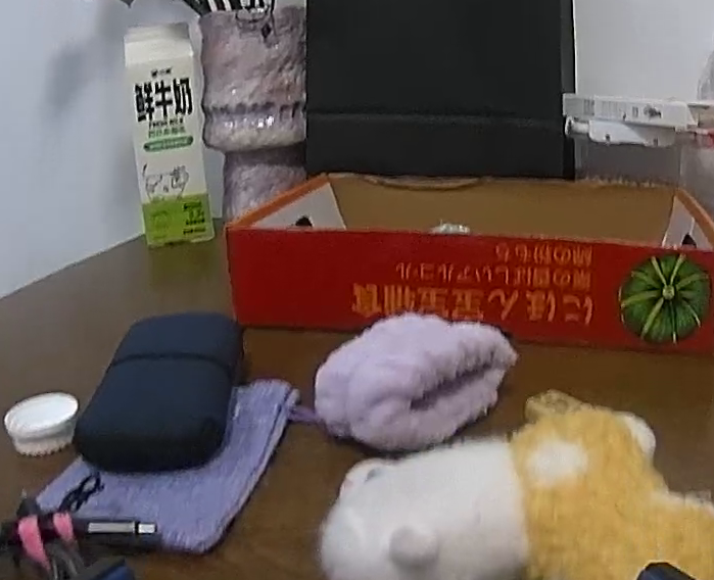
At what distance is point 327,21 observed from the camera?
70.8 cm

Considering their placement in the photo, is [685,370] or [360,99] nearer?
[685,370]

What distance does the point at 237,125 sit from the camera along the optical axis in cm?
75.3

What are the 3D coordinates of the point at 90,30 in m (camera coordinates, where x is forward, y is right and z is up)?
(0.937, -0.356, 0.356)

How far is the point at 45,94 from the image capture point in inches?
39.17

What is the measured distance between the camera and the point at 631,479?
0.22 metres

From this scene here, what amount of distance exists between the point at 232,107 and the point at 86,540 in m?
0.55

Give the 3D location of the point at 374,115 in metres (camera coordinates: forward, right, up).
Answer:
(0.714, 0.016, 0.167)

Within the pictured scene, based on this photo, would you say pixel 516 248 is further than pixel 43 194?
No

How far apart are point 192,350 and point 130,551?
0.14 meters

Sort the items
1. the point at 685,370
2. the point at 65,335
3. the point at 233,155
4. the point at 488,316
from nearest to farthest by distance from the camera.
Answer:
the point at 685,370 < the point at 488,316 < the point at 65,335 < the point at 233,155

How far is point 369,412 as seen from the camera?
327mm

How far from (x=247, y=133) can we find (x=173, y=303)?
0.23 m

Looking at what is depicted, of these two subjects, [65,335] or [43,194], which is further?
[43,194]

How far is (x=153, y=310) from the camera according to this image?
581 mm

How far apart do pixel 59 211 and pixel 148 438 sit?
2.667ft

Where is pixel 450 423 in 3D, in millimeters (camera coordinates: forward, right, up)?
(350, 44, -62)

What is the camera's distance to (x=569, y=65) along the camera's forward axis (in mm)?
667

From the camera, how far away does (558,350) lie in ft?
1.51

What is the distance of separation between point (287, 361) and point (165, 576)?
208 mm

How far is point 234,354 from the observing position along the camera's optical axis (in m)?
0.41

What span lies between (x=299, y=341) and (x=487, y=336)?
158 millimetres

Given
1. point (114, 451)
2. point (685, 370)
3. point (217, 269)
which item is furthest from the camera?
point (217, 269)
